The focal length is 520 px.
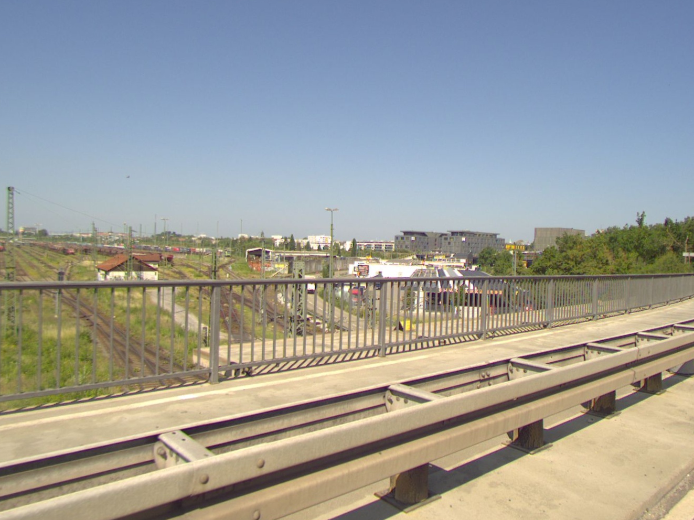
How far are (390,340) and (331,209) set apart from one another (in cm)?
3158

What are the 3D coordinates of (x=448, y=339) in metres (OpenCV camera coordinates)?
(1.54, 1.16, 7.93)

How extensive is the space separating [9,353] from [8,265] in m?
10.6

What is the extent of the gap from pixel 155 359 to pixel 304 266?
89.2 ft

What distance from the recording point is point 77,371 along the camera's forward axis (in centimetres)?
3534

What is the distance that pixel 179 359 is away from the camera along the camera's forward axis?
44.1 metres

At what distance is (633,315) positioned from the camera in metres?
12.5

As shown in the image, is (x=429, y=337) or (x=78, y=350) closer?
(x=429, y=337)

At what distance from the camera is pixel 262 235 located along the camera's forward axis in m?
64.4

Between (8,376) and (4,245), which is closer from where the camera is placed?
(8,376)

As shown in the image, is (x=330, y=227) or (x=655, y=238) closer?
(x=330, y=227)

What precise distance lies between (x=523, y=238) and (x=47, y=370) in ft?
111

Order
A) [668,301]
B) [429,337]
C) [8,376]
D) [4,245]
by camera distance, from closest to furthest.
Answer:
[429,337] → [668,301] → [8,376] → [4,245]

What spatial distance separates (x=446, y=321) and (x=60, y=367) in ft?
115

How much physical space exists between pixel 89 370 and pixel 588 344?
118ft

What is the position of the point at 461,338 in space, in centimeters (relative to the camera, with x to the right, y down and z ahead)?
(179, 118, 811)

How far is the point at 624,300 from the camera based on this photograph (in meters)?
12.9

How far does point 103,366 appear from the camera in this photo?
1592 inches

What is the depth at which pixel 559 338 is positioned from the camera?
8622 millimetres

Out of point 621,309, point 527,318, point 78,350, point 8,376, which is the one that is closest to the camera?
point 527,318

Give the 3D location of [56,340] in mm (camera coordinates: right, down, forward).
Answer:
(-25235, 6752, 45407)

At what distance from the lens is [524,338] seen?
841 centimetres

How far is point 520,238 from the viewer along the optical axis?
3352cm
